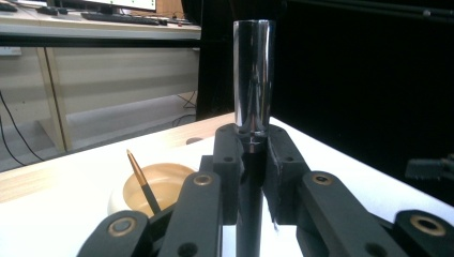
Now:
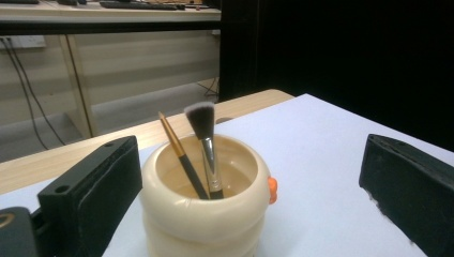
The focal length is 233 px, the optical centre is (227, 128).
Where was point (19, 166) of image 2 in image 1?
out of view
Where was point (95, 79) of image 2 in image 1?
[72, 89]
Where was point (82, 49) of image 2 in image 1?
[60, 59]
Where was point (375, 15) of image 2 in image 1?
[337, 47]
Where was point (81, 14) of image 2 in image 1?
[61, 25]
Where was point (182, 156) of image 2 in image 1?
[144, 185]
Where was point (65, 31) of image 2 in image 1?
[44, 44]
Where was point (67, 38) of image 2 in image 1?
[45, 47]
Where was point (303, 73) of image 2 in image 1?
[276, 93]
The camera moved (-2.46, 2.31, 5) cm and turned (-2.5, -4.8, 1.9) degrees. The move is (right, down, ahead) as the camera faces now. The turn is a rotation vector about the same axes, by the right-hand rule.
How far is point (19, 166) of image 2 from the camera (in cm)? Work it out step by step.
In image 1: out of view, so can't triangulate
Depth by eye ~ 31.7 cm
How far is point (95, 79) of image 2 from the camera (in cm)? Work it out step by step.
In image 1: (72, 89)
Lens distortion: small
Corrected for the turn = (72, 89) rotated by (2.5, 4.8, -1.9) degrees = (96, 85)
Disparity in y = 85 - 79 = 6 px, too small to triangulate
Depth by eye ~ 128.1 cm
